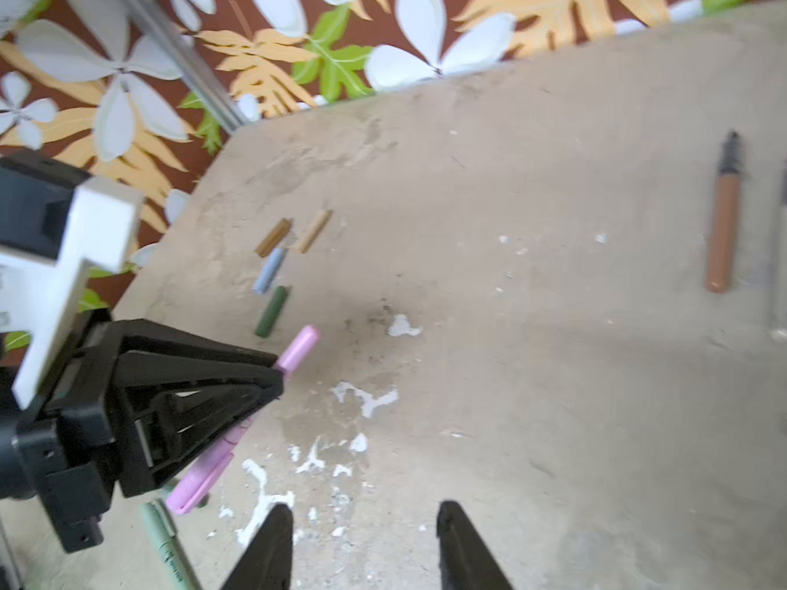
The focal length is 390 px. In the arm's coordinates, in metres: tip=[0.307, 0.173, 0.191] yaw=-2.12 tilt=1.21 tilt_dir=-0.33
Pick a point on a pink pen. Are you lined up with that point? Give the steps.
Pink pen: at (212, 462)
Going straight down, the gripper lands at: (516, 588)
Error right in the picture ≈ -0.131 m
Error up in the picture ≈ 0.055 m
Picture right, in the arm's axes = (cos(yaw), sin(yaw)) = (cos(-2.12), sin(-2.12)) = (-0.522, -0.853)
Picture up, in the arm's axes = (-sin(yaw), cos(yaw)) = (0.853, -0.522)
Move = error right · picture right + error up · picture up = -0.131 · (-0.522, -0.853) + 0.055 · (0.853, -0.522) = (0.115, 0.083) m
New position = tip + move = (0.307, 0.173) + (0.115, 0.083) = (0.422, 0.256) m
Distance to move = √(0.115² + 0.083²) = 0.142 m
Lined up (within 0.02 m)? 0.142 ≥ 0.02, so no
